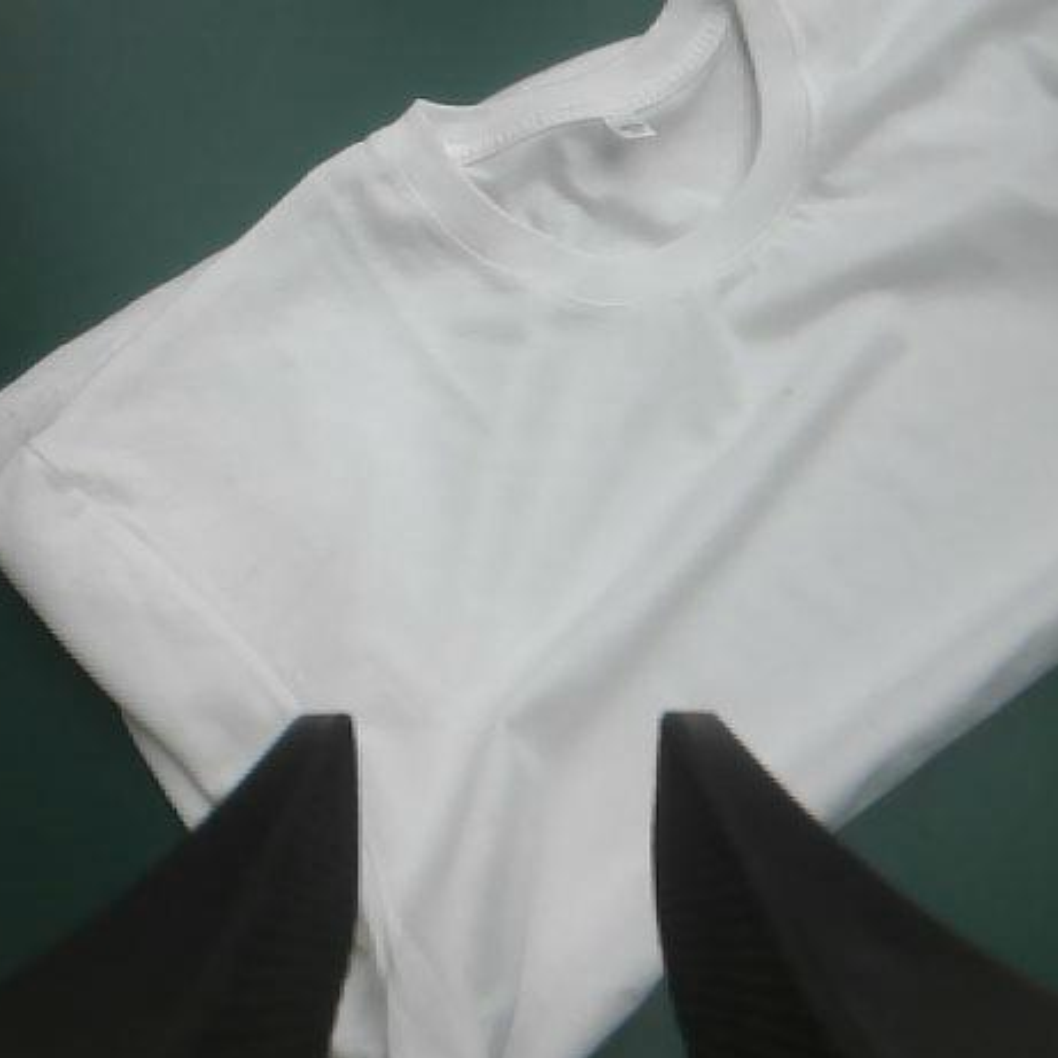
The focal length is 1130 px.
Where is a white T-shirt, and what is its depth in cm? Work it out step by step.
Position in the image: (767, 368)
Endpoints: (480, 104), (938, 744)
Size in pixels = sqrt((938 - 480)**2 + (744 - 104)**2) = 787 px
Real size ~ 30.0 cm
Distance from the camera = focal length * real size / size in pixels = 1130 * 30.0 / 787 = 43.1 cm
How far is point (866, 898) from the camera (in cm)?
8.2
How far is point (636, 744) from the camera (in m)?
0.373
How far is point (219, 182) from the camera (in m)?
0.447
